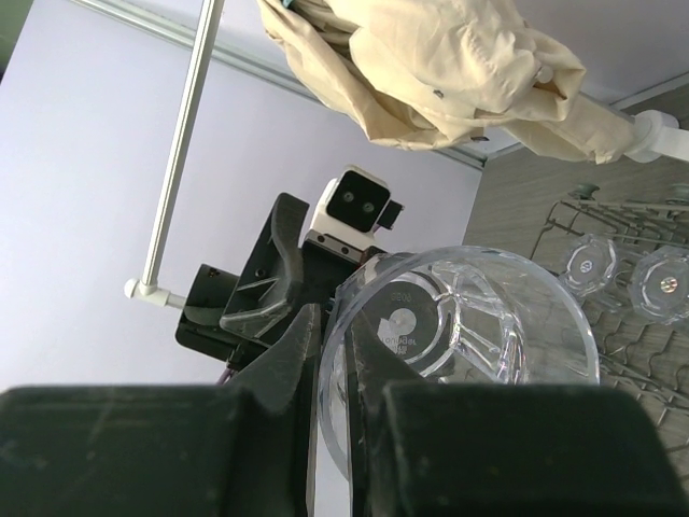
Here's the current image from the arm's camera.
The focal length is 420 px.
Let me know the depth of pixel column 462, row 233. roughly 967 mm
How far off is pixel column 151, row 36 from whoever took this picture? roughly 799 mm
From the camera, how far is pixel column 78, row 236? roughly 785 mm
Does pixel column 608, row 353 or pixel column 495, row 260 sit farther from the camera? pixel column 608, row 353
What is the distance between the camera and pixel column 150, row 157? roughly 807 mm
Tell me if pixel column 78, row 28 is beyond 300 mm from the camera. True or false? true
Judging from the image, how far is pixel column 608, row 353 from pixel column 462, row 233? roughly 515 mm
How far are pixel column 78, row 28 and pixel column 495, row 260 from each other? roughly 928 mm
